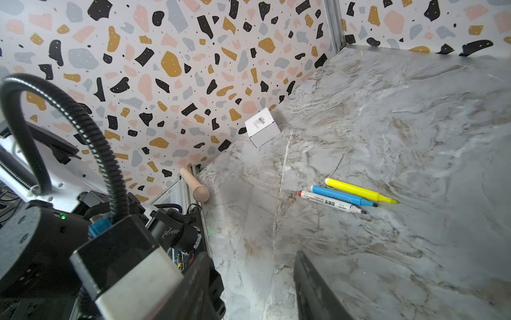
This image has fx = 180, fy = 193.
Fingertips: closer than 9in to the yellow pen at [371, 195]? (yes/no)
No
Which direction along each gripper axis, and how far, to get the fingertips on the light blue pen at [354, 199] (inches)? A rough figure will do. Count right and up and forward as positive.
+7, -5, +8
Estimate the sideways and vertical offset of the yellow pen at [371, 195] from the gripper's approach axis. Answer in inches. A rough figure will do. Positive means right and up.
+8, -4
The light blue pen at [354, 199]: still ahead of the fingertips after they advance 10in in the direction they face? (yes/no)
No
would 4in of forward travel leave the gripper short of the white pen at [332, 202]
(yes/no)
Yes
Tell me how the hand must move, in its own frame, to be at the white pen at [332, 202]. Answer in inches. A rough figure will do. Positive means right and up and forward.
+6, -6, +9
